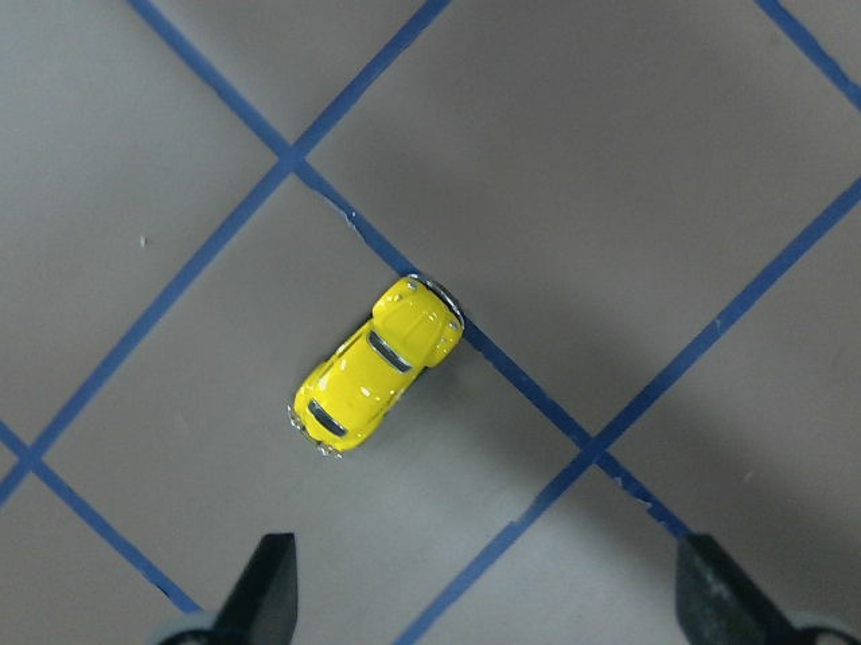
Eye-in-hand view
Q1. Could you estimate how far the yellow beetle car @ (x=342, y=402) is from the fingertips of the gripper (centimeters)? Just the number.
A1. 15.9

